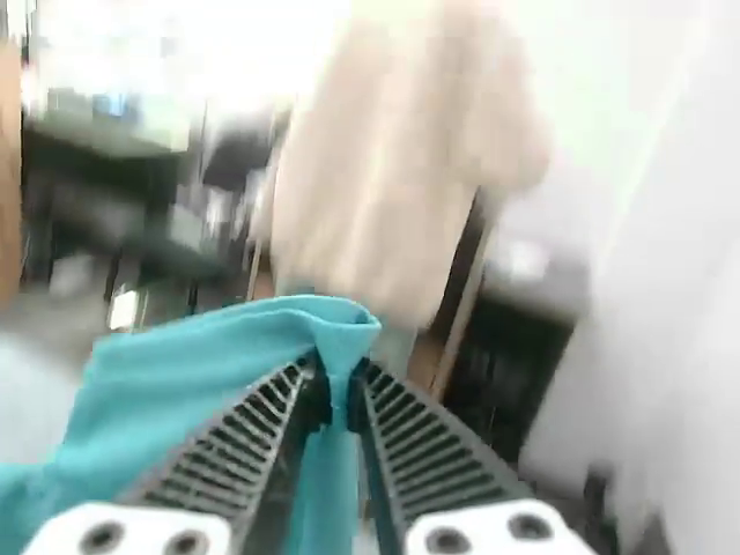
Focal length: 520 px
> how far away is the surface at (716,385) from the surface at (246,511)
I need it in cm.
147.8cm.
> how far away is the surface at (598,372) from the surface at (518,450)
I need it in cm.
40.1cm.
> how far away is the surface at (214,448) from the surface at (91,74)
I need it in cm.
256.6cm.
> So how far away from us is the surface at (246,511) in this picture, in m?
0.080m.
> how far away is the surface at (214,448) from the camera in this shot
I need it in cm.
9.2cm.
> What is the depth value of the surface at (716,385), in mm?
1258mm.
